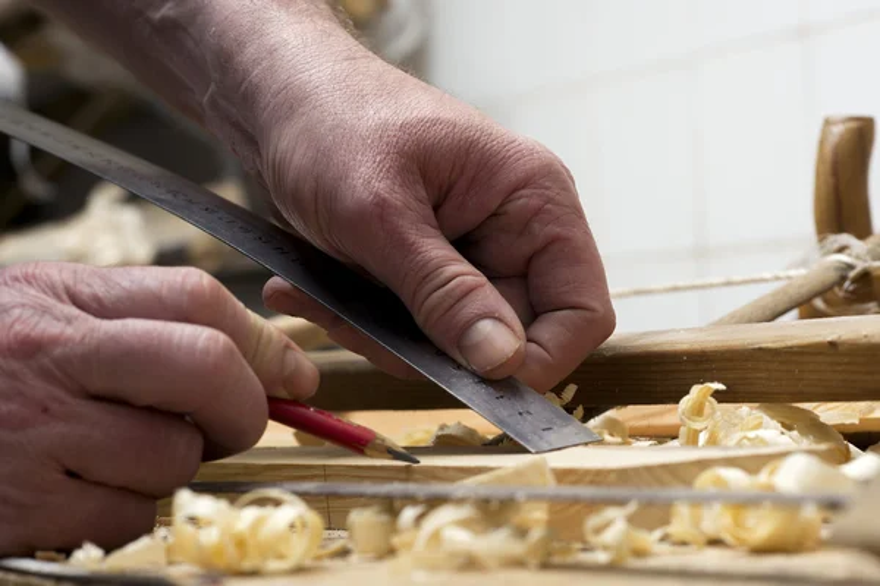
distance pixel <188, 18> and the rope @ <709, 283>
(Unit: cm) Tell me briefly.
About 34.0cm.
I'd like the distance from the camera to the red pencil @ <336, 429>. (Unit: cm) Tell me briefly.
About 66.9cm from the camera.
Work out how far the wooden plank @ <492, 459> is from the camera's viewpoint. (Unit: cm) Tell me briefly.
About 63.2cm.
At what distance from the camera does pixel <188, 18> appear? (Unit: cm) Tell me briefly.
Around 90.9cm.
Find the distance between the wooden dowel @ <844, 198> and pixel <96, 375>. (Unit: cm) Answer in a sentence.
That's roughly 52.3cm.
